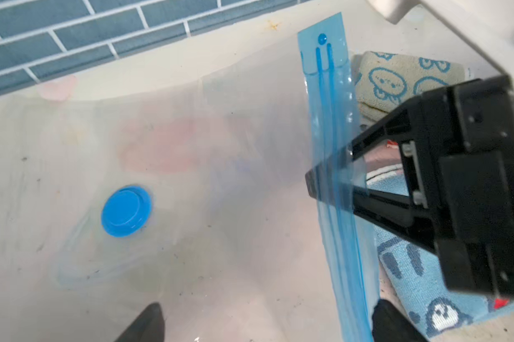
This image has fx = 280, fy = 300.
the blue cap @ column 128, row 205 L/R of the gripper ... left
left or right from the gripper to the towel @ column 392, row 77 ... right
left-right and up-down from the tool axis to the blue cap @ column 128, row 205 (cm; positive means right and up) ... [-14, -9]
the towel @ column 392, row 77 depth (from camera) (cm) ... 35
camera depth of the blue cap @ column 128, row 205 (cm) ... 28
